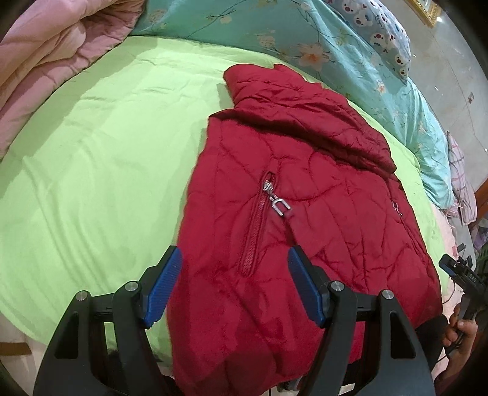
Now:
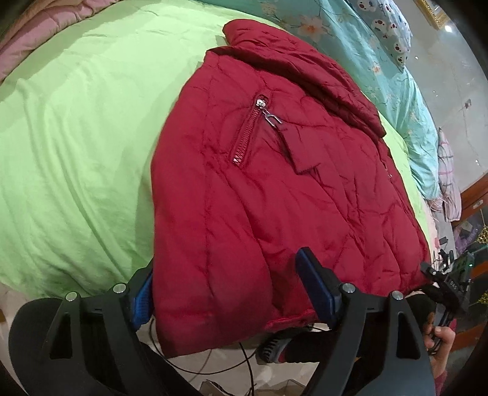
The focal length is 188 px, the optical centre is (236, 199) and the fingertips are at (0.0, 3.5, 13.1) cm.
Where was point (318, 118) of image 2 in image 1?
[327, 180]
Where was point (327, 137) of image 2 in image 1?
[336, 201]
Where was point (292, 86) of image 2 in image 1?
[299, 146]
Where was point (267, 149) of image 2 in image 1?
[274, 244]
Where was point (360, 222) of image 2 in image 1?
[365, 283]
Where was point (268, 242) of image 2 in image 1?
[272, 337]
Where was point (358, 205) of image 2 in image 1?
[364, 266]
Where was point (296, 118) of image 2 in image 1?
[304, 192]
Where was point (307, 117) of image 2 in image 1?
[315, 184]
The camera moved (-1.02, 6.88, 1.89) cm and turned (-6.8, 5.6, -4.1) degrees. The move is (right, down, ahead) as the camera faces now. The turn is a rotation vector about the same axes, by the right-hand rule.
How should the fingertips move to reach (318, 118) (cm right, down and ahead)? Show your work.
In image 1: (327, 180)
Lens distortion: too large to triangulate
Depth by eye ≈ 23.6 cm
Right of the camera ≈ 12.0 cm
Down from the camera ≈ -11.7 cm
From the fingertips = (right, down, depth) − fingertips = (12.0, -11.7, 23.6) − (0.0, 3.5, 13.1) = (12.0, -15.2, 10.5) cm
If I closed now, would that point be between the fingertips? no
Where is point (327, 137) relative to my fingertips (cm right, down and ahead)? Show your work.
In image 1: (336, 201)
Lens distortion: too large to triangulate
Depth by eye ≈ 22.2 cm
Right of the camera ≈ 12.3 cm
Down from the camera ≈ -8.4 cm
From the fingertips = (right, down, depth) − fingertips = (12.3, -8.4, 22.2) − (0.0, 3.5, 13.1) = (12.3, -11.9, 9.1) cm
If I closed now, would that point be between the fingertips? no
